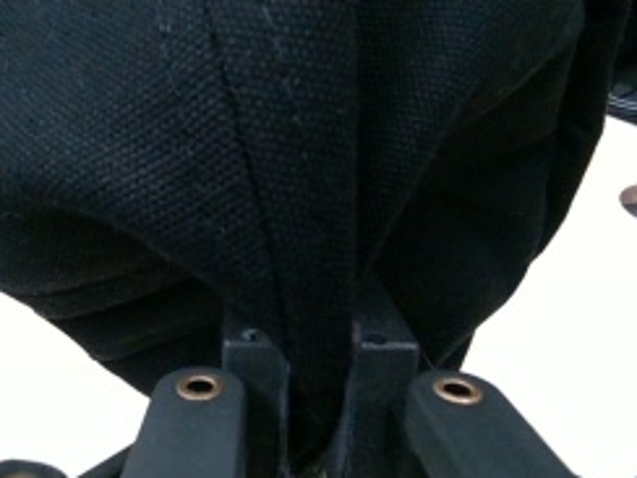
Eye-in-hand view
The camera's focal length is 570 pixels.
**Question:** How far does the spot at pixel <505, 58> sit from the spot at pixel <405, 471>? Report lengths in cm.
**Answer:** around 5.7 cm

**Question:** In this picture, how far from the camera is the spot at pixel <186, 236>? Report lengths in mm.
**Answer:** around 68 mm

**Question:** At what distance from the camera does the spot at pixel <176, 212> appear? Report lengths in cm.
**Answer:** around 6.6 cm

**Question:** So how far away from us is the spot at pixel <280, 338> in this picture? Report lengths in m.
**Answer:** around 0.075 m

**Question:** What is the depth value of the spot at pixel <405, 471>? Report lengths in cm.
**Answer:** around 7.6 cm

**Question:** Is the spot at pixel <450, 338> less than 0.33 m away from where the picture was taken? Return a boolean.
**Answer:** true

